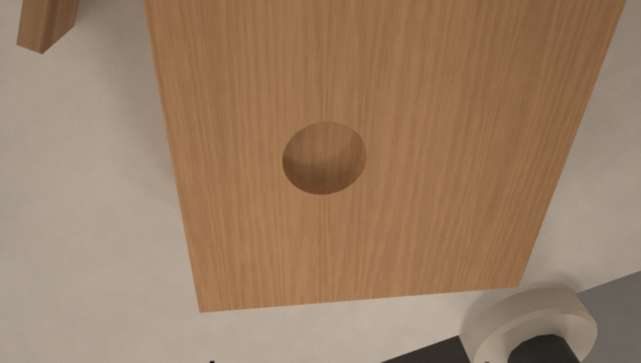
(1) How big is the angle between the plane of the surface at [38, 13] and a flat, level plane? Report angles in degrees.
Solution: ~0 deg
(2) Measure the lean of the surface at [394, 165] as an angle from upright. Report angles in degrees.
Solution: ~90 deg
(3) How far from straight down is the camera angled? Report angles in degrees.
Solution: ~35 deg
